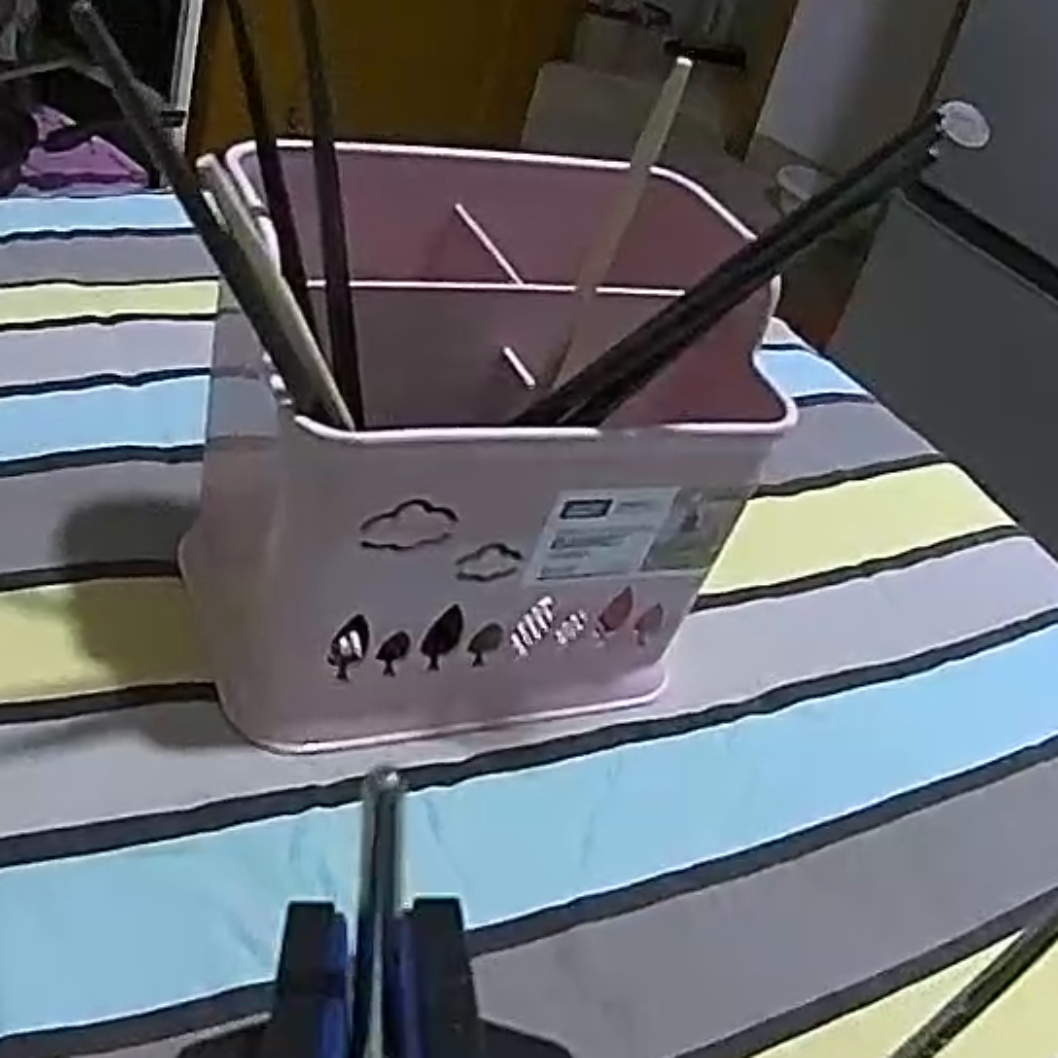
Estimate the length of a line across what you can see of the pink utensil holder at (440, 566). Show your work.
Physical size ≈ 17.1 cm
Edge pixels: (465, 730), (516, 155)
Apparent size = sqrt((516 - 465)^2 + (730 - 155)^2) = 577 px
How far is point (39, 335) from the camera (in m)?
0.460
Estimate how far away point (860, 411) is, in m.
0.529
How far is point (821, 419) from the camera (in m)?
0.518
